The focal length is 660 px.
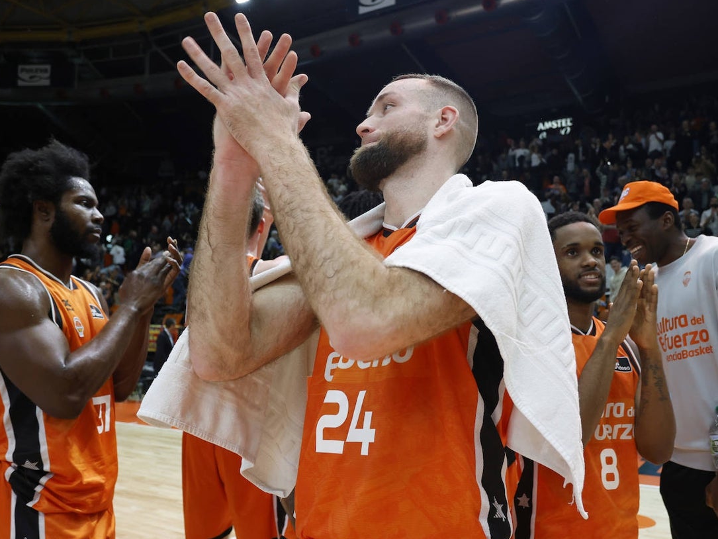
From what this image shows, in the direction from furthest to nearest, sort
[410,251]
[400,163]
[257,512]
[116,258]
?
[116,258] > [257,512] > [400,163] > [410,251]

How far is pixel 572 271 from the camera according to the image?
261 centimetres

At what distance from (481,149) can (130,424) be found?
403 inches

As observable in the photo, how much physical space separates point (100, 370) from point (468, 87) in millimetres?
15401

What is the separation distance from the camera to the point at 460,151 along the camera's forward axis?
1.83 m

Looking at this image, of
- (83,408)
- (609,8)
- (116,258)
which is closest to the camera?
(83,408)

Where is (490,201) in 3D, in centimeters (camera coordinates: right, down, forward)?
(27, -14, 138)

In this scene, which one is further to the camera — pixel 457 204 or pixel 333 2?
pixel 333 2

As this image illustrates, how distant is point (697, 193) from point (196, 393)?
1135 centimetres

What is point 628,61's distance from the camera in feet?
49.4

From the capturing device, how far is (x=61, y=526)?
87.3 inches

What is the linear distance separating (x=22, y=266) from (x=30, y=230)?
25 centimetres

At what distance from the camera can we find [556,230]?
109 inches

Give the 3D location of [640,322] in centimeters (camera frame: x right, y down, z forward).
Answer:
(99, 18, 234)

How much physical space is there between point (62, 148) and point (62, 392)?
1.20m

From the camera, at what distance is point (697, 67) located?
15.0 metres

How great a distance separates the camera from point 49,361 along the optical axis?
2.17 metres

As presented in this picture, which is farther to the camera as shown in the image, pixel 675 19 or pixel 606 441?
pixel 675 19

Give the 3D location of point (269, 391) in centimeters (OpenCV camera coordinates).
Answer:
(-24, 32, 176)

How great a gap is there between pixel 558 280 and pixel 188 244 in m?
15.8

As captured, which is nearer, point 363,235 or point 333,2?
point 363,235

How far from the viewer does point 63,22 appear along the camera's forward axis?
648 inches

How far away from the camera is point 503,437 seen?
150cm
